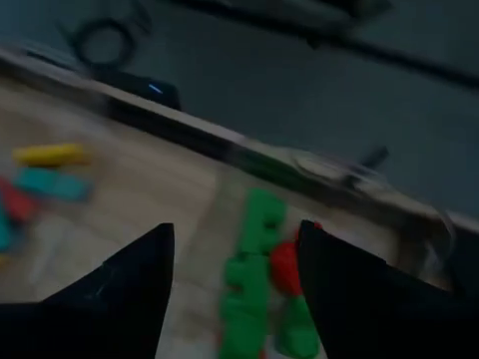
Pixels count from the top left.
Operator: If the photo is flipped horizontally, on which side of the red block seen at (19, 203) would the green block seen at (265, 210) appear: left or right?
Robot: left
Operator: If a tool sweeps the green block seen at (265, 210) leftward in the camera image, does the green block seen at (265, 210) get closer to the red block seen at (19, 203)?
Robot: yes
